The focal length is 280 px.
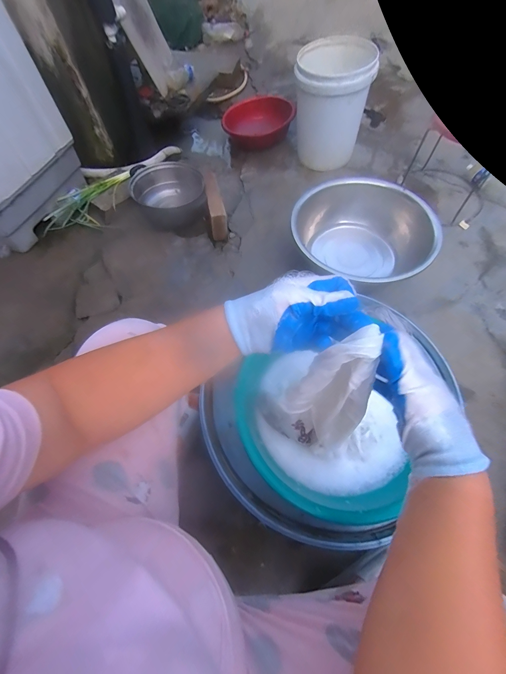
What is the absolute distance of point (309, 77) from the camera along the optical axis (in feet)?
3.643

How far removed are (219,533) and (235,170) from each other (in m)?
1.589

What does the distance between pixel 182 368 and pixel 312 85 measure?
52.54 inches

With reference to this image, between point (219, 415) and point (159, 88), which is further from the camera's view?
point (159, 88)

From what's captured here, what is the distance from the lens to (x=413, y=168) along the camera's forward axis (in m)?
1.338

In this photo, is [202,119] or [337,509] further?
[202,119]

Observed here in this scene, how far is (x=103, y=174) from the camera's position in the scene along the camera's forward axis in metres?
1.303

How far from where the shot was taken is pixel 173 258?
116.6 cm

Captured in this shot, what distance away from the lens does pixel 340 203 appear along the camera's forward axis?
1.045m

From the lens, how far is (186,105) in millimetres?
1386

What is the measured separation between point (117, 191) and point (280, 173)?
79.9 cm

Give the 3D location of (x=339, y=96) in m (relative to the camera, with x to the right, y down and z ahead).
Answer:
(0.348, -0.970, 1.139)

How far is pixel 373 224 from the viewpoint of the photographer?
1.036 meters

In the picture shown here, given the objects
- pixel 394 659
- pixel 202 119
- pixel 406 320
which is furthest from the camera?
pixel 202 119

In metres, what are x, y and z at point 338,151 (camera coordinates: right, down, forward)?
(0.412, -0.896, 1.366)

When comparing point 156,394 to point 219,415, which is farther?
point 219,415

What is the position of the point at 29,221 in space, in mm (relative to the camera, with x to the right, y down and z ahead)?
(-860, -443, 1087)

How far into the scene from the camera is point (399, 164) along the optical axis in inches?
55.46

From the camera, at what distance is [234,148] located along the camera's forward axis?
161.5 centimetres

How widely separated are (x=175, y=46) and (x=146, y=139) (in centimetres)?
114.9

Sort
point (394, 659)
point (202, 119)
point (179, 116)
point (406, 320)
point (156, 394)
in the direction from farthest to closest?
point (202, 119)
point (179, 116)
point (406, 320)
point (156, 394)
point (394, 659)

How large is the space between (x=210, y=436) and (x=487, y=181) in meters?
1.588

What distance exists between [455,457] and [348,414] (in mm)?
174
